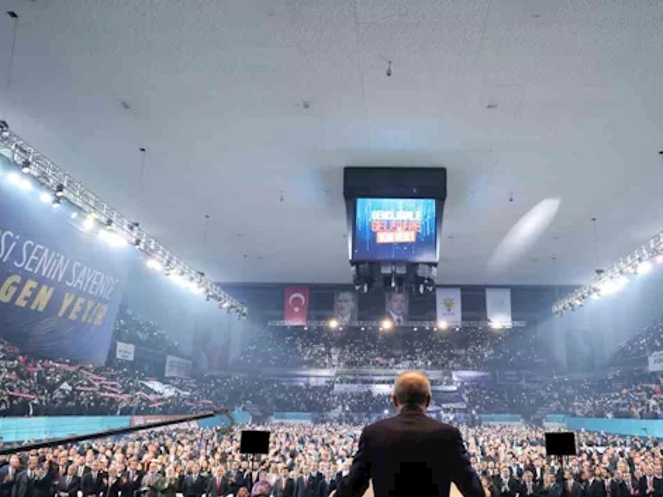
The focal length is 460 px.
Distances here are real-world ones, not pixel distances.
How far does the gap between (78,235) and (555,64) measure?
36.4 feet

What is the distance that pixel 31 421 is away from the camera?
1203cm

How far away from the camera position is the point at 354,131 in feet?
25.2

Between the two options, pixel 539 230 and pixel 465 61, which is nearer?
pixel 465 61

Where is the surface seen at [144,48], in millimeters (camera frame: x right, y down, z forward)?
(-2271, -2487, 6386)

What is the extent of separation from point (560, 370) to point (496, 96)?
17.4 metres

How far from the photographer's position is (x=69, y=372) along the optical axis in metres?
13.4

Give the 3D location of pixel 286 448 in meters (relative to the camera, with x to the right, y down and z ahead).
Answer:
(-1.19, 5.73, 13.03)

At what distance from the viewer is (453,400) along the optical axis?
21.7 metres

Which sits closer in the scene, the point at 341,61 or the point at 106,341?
the point at 341,61

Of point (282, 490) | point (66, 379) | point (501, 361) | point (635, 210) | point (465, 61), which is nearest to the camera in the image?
point (465, 61)

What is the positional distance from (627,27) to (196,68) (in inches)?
214

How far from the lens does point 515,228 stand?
11.3m

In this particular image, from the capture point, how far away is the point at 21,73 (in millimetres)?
7206

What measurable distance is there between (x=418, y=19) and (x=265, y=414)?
20.0 meters

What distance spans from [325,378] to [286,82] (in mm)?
17807

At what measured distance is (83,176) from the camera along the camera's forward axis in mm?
10284

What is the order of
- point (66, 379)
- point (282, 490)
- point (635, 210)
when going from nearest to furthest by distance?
1. point (282, 490)
2. point (635, 210)
3. point (66, 379)

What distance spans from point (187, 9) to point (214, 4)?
334 millimetres

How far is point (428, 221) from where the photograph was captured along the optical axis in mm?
8469

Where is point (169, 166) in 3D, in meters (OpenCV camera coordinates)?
(-3.01, -1.53, 9.54)

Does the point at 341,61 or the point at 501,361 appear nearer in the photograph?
the point at 341,61

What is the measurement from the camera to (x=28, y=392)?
12.1 m
